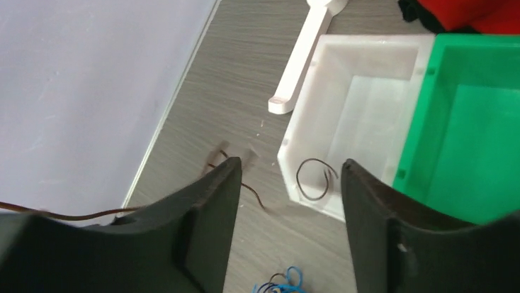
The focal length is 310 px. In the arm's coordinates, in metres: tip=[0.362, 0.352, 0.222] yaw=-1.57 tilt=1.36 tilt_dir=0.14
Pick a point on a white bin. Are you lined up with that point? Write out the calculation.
White bin: at (350, 123)
Going straight down, the gripper lands at: (402, 220)
Gap right in the image ≈ -0.042 m
Gap up in the image ≈ 0.115 m
Image right, in the arm's axes = (cos(yaw), sin(yaw)) = (cos(-1.57), sin(-1.57)) = (0.001, -1.000)
Image up, in the arm's axes = (-sin(yaw), cos(yaw)) = (1.000, 0.001)
Move = gap right * image right + gap up * image up = -0.042 * (0.001, -1.000) + 0.115 * (1.000, 0.001) = (0.115, 0.042) m
Target = tip + move = (0.362, 0.352) + (0.115, 0.042) = (0.477, 0.394) m
Length of the move = sqrt(0.115^2 + 0.042^2) = 0.122 m
Lined up (within 0.02 m)? 0.122 >= 0.02, so no
